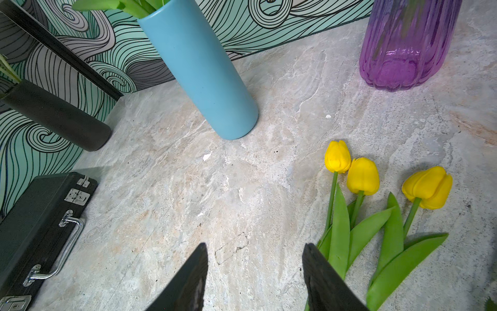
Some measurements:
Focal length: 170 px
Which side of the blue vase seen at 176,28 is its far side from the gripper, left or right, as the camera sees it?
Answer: left
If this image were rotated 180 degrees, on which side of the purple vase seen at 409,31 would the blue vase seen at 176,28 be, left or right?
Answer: right
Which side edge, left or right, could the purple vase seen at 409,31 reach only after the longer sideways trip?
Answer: left
